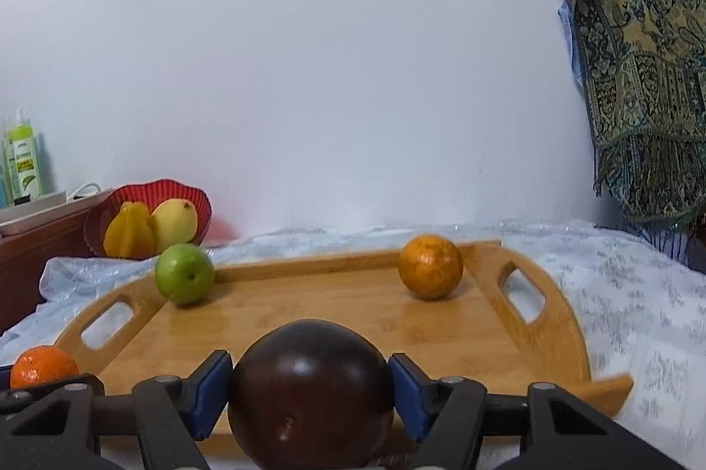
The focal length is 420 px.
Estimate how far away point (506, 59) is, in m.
0.620
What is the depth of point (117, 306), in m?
0.385
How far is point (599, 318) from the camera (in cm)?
26.5
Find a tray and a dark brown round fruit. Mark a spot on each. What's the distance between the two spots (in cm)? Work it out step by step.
Tray: at (472, 334), depth ≈ 27.1 cm
Dark brown round fruit: at (310, 391), depth ≈ 11.1 cm
Difference in the image plane ≈ 11.3 cm
Depth difference = 27.1 - 11.1 = 16.0 cm
Total distance = sqrt(difference in the image plane^2 + depth difference^2) = sqrt(11.3^2 + 16.0^2) = 19.6 cm
